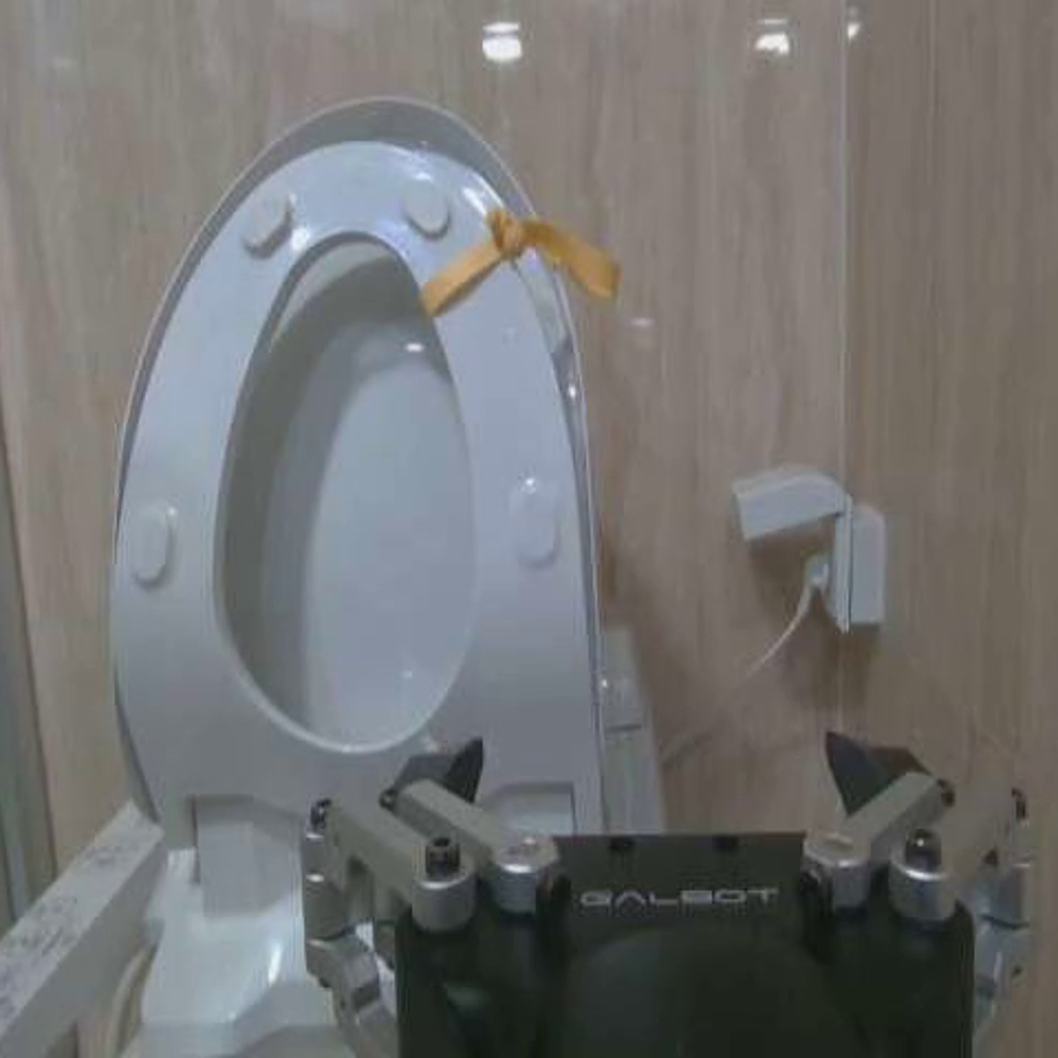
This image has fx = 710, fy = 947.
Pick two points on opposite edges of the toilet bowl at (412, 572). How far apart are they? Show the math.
True size ≈ 36.4 cm
Edges: (112, 594), (593, 560)
Size in pixels = √((593 - 112)² + (594 - 560)²) = 482 px
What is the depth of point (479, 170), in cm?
56.2
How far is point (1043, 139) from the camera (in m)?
0.462
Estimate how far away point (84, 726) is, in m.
0.935
